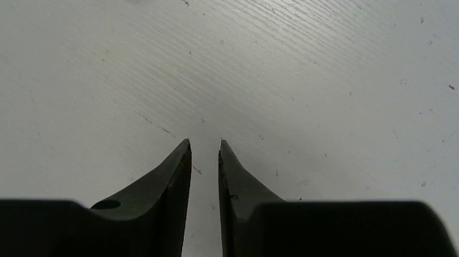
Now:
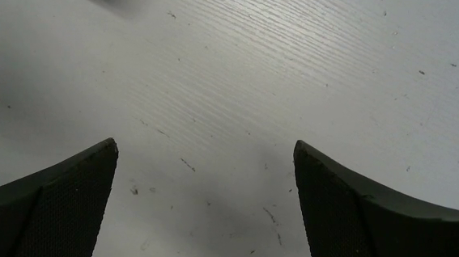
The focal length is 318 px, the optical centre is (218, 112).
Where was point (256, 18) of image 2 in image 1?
[280, 13]
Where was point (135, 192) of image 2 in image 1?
hidden
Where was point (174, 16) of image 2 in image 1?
[187, 3]
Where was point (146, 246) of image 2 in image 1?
hidden
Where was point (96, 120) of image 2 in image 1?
[94, 113]
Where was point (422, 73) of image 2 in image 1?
[452, 88]
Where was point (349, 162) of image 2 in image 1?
[364, 174]
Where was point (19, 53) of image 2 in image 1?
[3, 31]
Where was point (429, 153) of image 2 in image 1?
[447, 170]
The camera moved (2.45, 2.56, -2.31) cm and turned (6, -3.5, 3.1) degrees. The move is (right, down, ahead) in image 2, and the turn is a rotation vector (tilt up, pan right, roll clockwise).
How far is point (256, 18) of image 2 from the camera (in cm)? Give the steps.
Match in image 1: (280, 13)
Lens distortion: small
With the camera's turn undone = (280, 13) rotated by (-6, 3.5, -3.1) degrees = (294, 44)
Shift in x = 294 - 256 = 38 px
Pixels from centre = 294 - 218 = 76 px
Depth = (focal length * move right - pixels from centre * move ahead) / shift = (318 * 2.45 - 76 * (-2.31)) / 38 = (779.1 - (-175.56)) / 38 = 954.66 / 38 = 25.1 cm
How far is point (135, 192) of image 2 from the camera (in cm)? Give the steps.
Match in image 1: hidden, so can't triangulate
Depth by eye: about 28.0 cm
